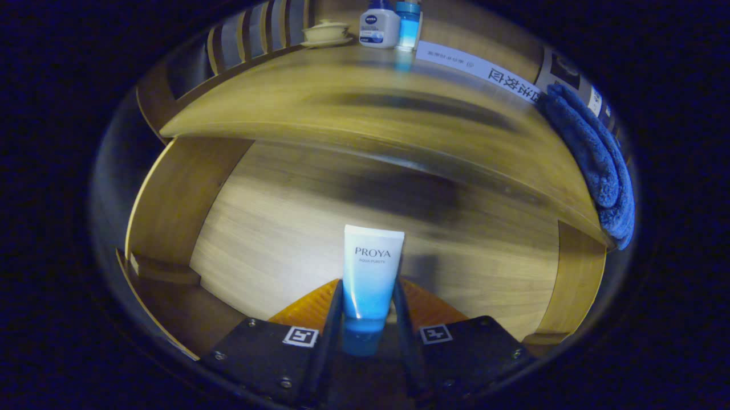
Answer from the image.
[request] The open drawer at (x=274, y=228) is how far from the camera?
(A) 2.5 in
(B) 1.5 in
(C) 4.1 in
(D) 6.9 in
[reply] (D)
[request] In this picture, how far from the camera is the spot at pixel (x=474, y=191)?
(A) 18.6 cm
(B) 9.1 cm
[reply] (A)
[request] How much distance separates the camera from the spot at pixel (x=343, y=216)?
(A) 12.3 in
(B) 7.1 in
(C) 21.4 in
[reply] (B)
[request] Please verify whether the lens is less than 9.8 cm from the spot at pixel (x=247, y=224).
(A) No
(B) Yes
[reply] (A)
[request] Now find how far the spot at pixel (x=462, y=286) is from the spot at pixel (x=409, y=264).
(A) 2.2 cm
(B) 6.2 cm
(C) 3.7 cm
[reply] (B)
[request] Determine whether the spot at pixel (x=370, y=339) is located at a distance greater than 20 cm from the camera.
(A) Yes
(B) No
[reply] (B)
